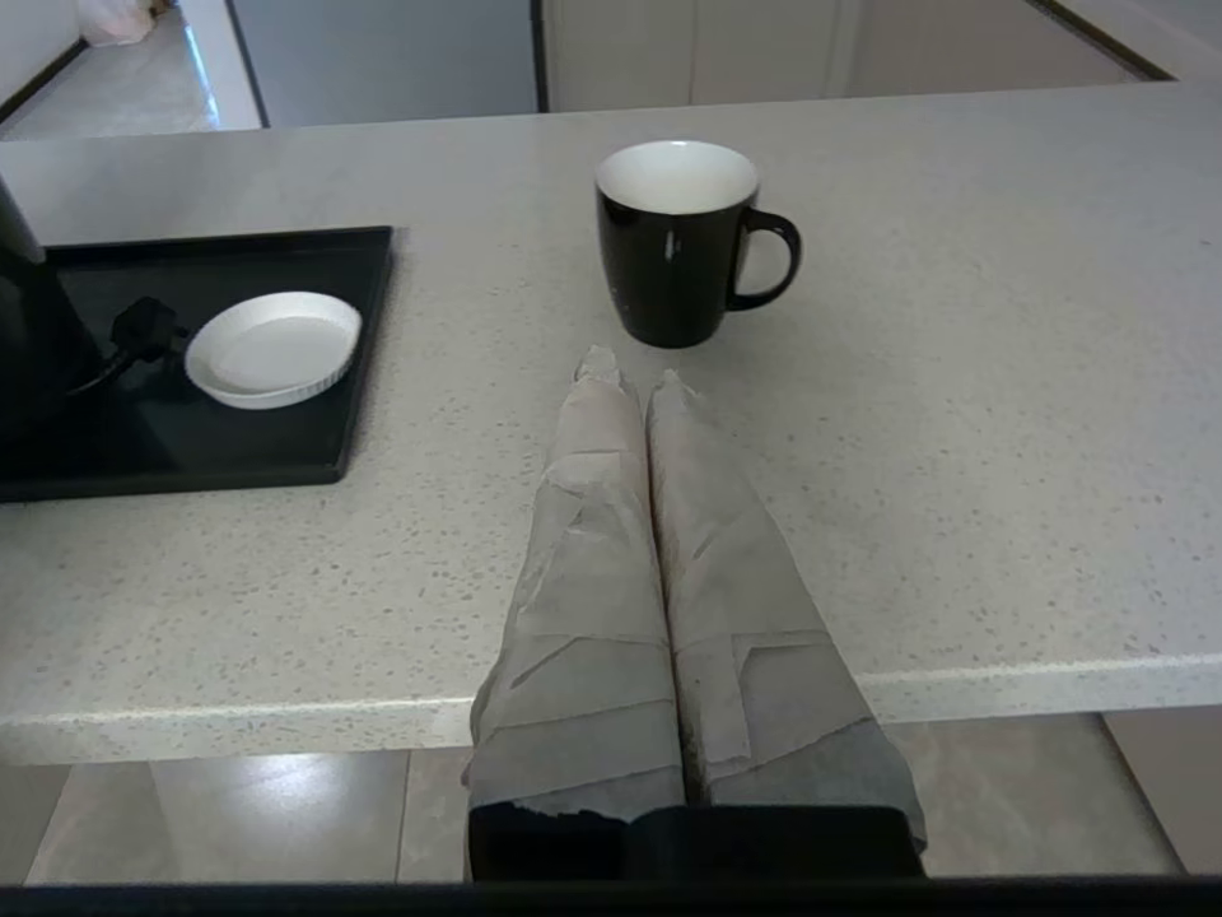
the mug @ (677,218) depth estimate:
41.5 cm
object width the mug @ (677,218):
9.4 cm
